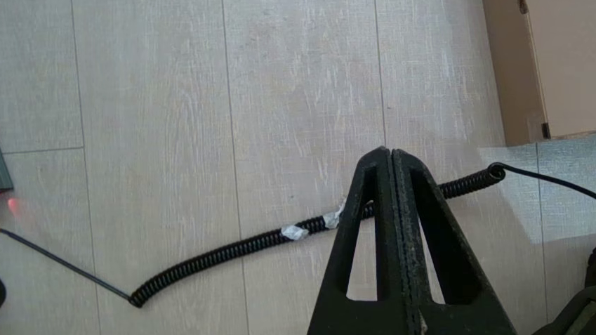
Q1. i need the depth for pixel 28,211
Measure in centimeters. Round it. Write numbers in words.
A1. Sixty-six centimetres.

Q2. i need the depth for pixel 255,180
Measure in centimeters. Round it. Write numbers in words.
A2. Sixty-four centimetres.

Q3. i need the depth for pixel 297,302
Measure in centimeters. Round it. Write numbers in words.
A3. Sixty-two centimetres.

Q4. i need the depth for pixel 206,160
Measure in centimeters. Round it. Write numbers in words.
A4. Sixty-four centimetres.

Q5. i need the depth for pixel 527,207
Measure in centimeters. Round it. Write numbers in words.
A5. Fifty-nine centimetres.

